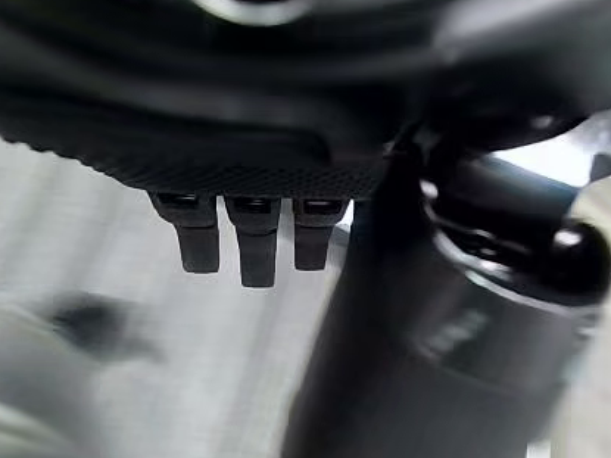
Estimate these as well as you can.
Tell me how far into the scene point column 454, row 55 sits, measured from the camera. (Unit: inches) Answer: approx. 2.0 inches
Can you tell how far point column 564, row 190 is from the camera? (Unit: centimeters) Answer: approx. 6.9 centimeters
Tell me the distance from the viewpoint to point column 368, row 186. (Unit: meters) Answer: approx. 0.077 meters
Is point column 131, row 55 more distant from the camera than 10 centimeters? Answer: no
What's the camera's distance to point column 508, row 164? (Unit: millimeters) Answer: approx. 69 millimeters
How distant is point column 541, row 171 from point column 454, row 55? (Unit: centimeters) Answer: approx. 2.8 centimeters
